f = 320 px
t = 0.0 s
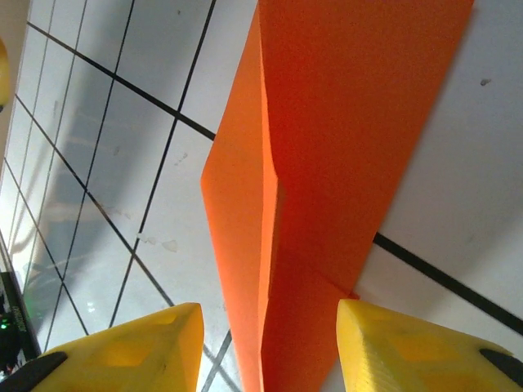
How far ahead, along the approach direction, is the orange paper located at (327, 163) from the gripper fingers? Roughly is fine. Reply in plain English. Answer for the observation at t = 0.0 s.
Something like 4 cm.
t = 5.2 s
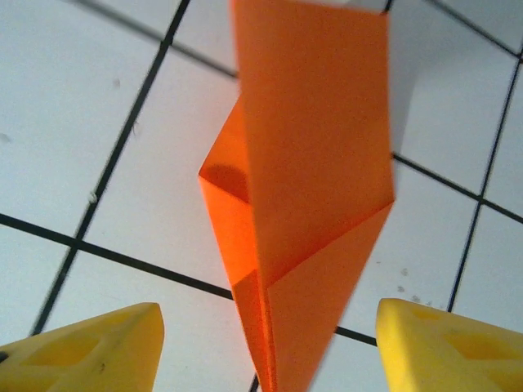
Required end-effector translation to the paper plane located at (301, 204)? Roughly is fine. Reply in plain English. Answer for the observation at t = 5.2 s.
Shift 2 cm to the right, 0 cm up and 7 cm forward.
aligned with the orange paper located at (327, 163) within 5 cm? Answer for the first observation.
yep
